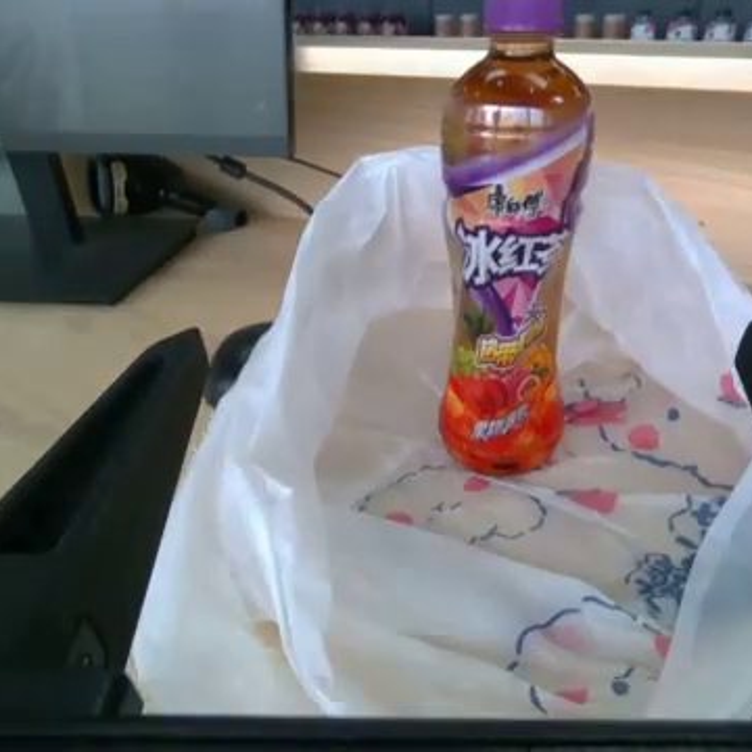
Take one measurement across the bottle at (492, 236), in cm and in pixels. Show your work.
Physical size ~ 5.2 cm
Edges: (447, 236), (570, 237)
Size in the image = sqrt((570 - 447)**2 + (237 - 236)**2) = 123 px
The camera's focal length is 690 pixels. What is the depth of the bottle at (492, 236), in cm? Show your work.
Distance from the camera = focal length * physical size / size in the image = 690 * 5.2 / 123 = 29.2 cm
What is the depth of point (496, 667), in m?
0.25
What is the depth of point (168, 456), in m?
0.10
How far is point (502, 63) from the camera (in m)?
0.27
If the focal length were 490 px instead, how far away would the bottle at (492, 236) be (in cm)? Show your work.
Distance from the camera = focal length * physical size / size in the image = 490 * 5.2 / 123 = 20.7 cm
